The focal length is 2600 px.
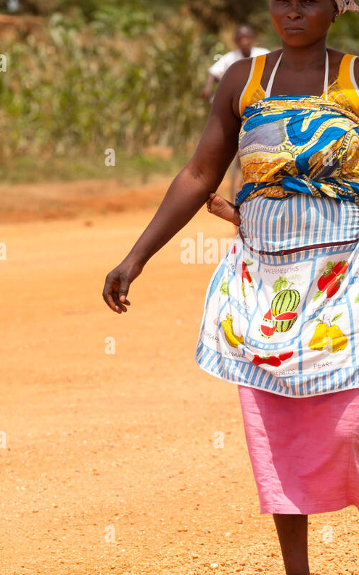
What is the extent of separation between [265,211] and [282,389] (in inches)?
19.6

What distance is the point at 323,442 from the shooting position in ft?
23.8

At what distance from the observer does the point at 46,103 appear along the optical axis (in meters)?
34.1

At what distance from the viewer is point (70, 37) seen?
3559 centimetres

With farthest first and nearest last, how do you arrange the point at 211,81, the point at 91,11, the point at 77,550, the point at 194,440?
the point at 91,11 > the point at 211,81 > the point at 194,440 > the point at 77,550

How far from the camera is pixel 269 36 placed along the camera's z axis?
1979 inches

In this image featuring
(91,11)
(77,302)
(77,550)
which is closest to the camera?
(77,550)

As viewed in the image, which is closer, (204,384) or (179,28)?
(204,384)

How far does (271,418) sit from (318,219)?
0.61 metres

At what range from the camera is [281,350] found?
7.15m

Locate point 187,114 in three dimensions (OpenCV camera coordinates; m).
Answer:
(0.11, -2.39, 35.85)

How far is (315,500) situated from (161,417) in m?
5.05

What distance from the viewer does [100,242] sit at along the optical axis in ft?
75.7

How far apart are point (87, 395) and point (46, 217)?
13.3 metres

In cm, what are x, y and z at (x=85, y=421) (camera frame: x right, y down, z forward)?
(-44, 62, 1216)

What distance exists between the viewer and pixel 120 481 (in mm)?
10513

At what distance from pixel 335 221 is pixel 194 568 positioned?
1.78m

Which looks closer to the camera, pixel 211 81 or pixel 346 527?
pixel 346 527

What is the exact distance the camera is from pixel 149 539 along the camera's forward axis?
30.2ft

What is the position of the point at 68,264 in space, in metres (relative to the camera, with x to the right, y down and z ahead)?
(-0.89, -0.18, 20.88)

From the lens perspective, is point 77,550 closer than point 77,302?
Yes

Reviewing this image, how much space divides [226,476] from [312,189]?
368cm

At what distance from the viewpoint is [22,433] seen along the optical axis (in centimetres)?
1180
